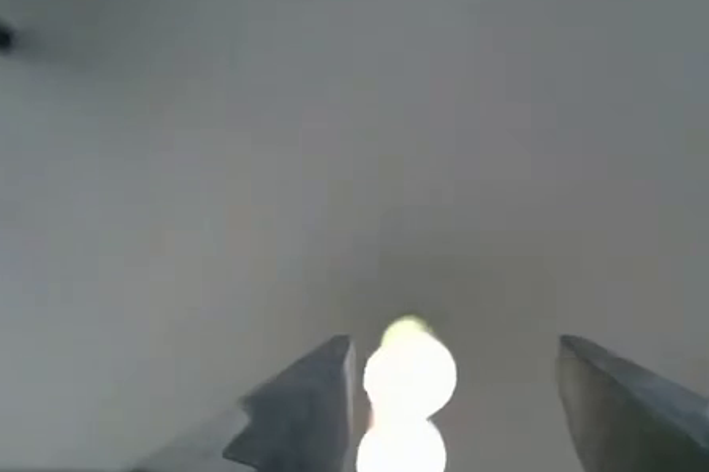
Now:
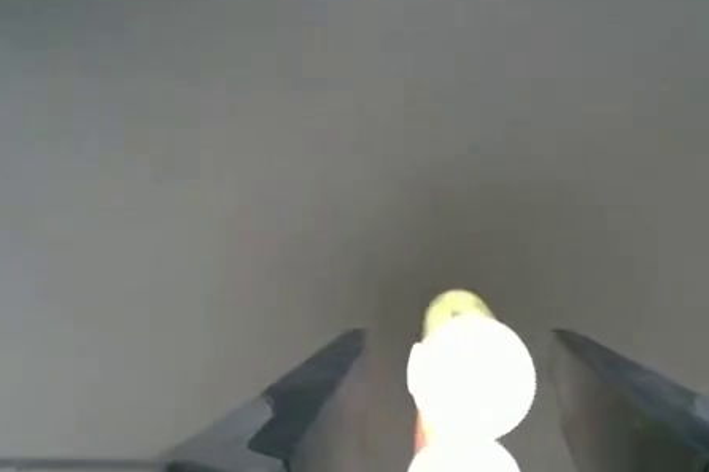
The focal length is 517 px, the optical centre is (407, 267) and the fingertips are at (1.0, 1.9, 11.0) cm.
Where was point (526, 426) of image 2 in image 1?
[450, 409]
